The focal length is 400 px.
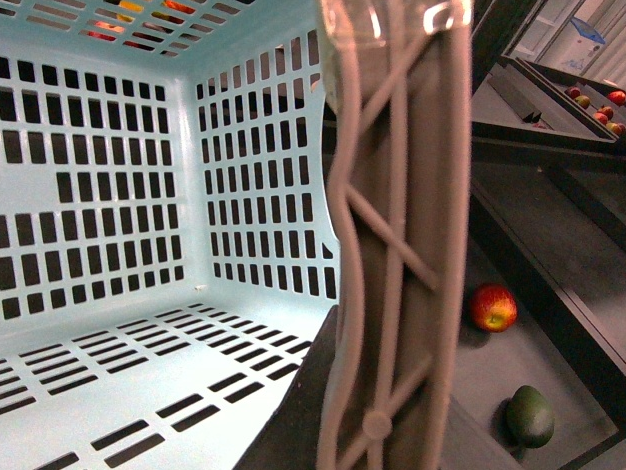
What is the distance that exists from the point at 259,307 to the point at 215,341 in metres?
0.051

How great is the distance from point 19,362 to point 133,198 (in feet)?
0.449

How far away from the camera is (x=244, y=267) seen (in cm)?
33.2

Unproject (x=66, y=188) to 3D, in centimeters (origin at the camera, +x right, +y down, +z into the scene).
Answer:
(-17.6, -3.3, 28.4)

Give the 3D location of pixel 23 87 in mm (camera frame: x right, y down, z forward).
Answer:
(-191, -97, 264)

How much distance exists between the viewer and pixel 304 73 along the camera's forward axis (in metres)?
0.273

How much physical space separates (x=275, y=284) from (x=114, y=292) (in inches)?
5.01

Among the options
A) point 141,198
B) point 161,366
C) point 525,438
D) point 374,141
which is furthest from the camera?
point 525,438

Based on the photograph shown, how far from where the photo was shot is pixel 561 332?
74.0cm

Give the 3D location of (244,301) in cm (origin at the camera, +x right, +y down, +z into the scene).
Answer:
(-5.7, 5.5, 33.0)

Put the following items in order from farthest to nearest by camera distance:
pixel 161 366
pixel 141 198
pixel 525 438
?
pixel 525 438 > pixel 141 198 > pixel 161 366

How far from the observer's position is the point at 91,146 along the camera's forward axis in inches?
11.56

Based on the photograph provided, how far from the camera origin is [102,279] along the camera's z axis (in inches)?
11.97

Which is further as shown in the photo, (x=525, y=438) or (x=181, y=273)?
(x=525, y=438)

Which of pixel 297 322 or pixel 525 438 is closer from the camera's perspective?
pixel 297 322

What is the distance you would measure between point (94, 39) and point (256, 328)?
237 millimetres

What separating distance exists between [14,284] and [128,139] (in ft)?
0.428

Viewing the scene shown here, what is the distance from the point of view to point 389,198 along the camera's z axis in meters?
0.069

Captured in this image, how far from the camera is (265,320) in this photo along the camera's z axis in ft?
1.021

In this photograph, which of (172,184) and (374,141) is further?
(172,184)

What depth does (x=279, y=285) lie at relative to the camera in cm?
31.4

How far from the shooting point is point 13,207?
0.851 ft

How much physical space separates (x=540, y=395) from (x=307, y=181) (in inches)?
21.56
